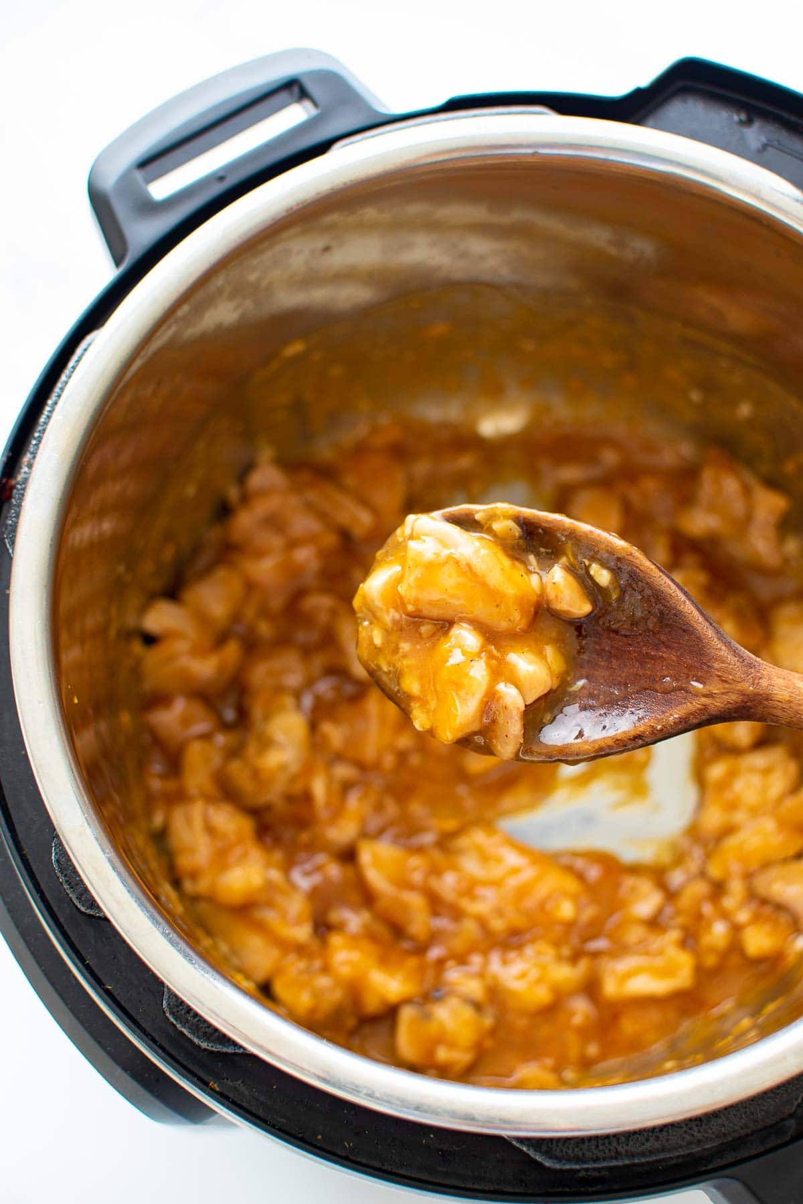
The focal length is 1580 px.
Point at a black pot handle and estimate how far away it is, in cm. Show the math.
Location: (215, 126)
Endpoints: (96, 213), (349, 73)
Size in the image = sqrt((349 - 96)^2 + (213 - 73)^2) = 289 px
Real size ≈ 8.2 cm
Depth = focal length * real size / size in the image = 1580 * 8.2 / 289 = 44.8 cm
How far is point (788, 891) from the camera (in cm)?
49.8
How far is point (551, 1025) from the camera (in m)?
0.496
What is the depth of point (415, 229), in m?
0.469
